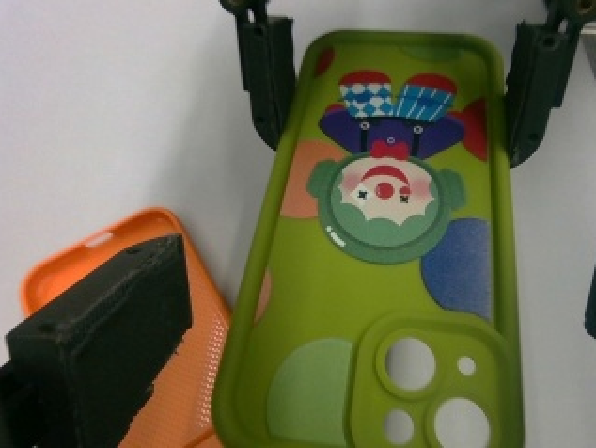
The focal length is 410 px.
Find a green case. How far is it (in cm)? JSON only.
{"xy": [373, 358], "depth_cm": 10.5}
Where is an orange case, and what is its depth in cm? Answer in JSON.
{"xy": [173, 424], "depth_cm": 16.7}
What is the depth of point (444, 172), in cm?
13.1
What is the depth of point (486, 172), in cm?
13.0
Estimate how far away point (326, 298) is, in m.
0.114
